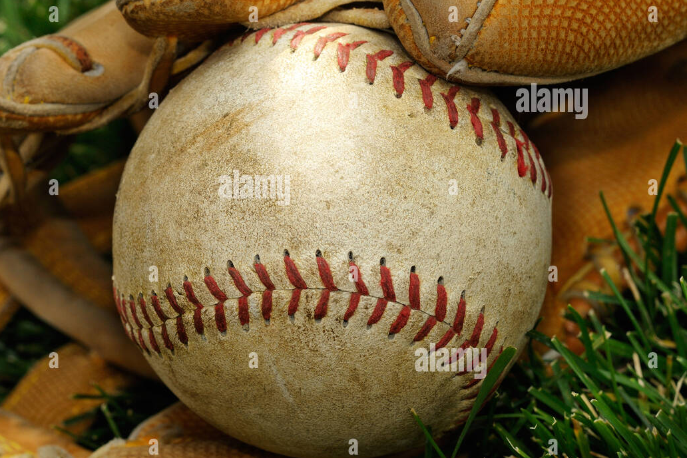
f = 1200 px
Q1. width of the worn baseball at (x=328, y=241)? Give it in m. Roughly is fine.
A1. approximately 0.07m

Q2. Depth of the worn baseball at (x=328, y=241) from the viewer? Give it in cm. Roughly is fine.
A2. approximately 19cm

